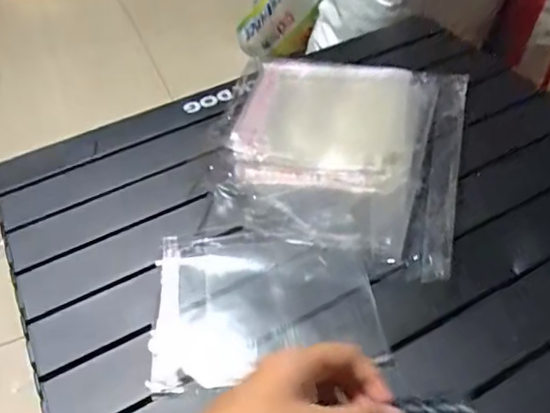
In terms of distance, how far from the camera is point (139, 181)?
0.569 metres

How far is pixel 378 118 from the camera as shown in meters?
0.588

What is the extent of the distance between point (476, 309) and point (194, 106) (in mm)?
395

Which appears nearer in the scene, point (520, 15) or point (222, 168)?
point (222, 168)

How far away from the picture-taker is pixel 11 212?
0.556 m

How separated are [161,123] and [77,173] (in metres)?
0.117

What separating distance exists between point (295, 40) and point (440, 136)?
0.758 metres

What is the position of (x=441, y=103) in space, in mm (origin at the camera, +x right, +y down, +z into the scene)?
(184, -114, 593)

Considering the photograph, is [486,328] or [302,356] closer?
[302,356]

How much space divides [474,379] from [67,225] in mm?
386

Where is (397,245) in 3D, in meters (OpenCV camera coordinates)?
(0.106, 0.034, 0.467)

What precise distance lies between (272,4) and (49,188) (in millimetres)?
879

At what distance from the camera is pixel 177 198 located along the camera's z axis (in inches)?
21.41

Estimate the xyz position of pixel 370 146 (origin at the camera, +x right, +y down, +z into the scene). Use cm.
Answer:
(9.7, -6.1, 54.9)

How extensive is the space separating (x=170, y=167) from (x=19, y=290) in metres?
0.187

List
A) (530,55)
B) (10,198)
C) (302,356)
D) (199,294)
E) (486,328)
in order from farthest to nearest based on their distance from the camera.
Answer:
(530,55)
(10,198)
(199,294)
(486,328)
(302,356)

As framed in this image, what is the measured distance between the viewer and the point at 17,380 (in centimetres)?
92.3

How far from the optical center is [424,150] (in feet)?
1.795

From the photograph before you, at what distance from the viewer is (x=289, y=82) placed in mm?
655

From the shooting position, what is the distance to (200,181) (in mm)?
553

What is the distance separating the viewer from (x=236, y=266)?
0.465 metres

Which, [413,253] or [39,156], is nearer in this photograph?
[413,253]

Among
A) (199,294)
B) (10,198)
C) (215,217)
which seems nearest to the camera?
(199,294)
